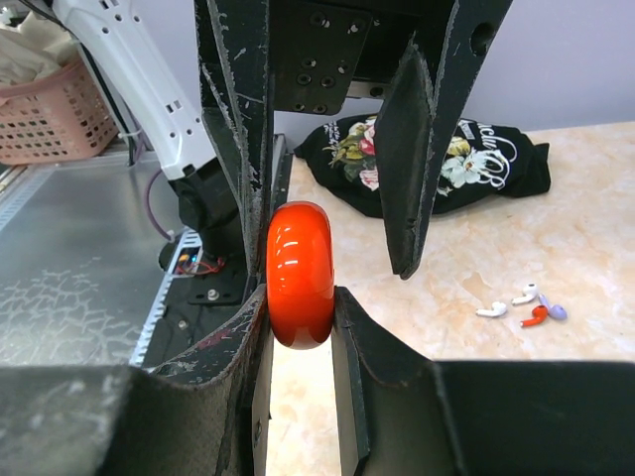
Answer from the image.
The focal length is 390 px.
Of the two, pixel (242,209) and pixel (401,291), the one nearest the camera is pixel (242,209).
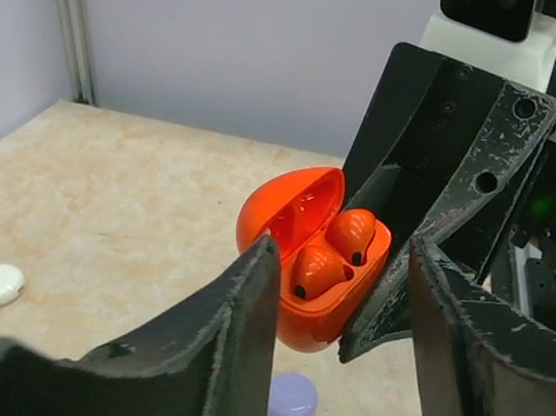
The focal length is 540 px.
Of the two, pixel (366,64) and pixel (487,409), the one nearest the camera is pixel (487,409).
